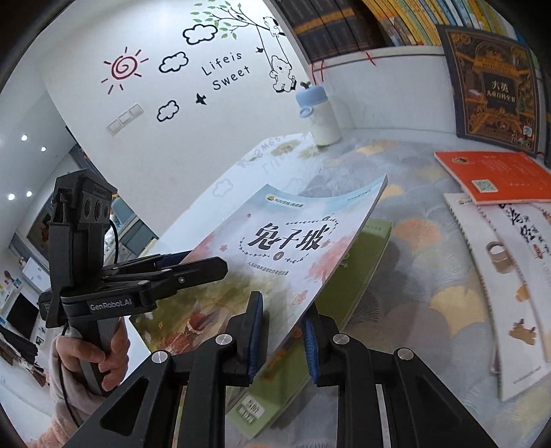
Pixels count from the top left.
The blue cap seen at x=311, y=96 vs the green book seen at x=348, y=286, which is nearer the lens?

the green book

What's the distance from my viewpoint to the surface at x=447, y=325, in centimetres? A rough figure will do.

12 centimetres

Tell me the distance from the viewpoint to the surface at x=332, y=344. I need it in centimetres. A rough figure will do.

8 centimetres

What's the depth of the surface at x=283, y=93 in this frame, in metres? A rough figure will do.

1.64 metres

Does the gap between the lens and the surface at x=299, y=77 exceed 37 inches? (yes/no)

yes

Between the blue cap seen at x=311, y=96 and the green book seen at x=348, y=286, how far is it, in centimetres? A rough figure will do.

38 centimetres

